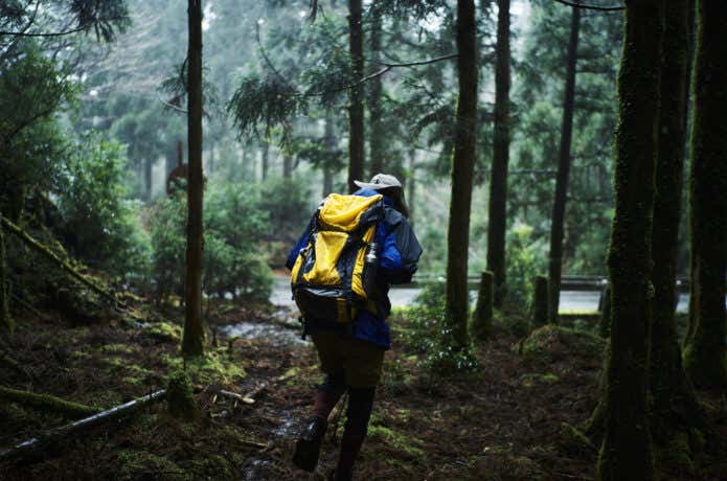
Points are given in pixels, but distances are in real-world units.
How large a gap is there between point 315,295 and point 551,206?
18.9m

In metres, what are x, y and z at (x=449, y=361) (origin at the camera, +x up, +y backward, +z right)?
(-1.77, -7.49, 1.26)

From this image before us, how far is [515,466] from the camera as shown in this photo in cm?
433

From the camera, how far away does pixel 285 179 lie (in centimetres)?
2978

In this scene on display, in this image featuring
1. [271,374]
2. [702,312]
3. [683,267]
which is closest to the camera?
[702,312]

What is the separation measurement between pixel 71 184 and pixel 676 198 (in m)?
11.2

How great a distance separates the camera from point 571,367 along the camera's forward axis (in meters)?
7.43

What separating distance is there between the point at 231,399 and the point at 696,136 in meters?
6.36

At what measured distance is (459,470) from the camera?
4410 millimetres

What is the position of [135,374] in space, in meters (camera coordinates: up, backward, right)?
(-1.56, -5.94, -2.65)

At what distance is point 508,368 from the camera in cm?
796

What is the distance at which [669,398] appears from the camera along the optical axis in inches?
190

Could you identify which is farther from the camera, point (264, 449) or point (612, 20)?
point (612, 20)

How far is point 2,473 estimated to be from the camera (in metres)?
3.29

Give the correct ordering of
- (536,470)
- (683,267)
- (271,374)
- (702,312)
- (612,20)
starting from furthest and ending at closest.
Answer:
1. (683,267)
2. (612,20)
3. (271,374)
4. (702,312)
5. (536,470)

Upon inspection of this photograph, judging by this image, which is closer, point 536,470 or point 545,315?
point 536,470

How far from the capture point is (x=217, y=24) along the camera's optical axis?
107 feet

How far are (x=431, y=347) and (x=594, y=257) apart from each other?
2003 cm

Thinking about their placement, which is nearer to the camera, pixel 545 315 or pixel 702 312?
pixel 702 312

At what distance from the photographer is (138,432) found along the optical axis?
14.0ft

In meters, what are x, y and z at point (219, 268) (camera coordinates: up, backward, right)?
(-0.74, -13.60, -3.84)

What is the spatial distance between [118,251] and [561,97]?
16.4m

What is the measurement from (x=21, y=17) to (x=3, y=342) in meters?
4.81
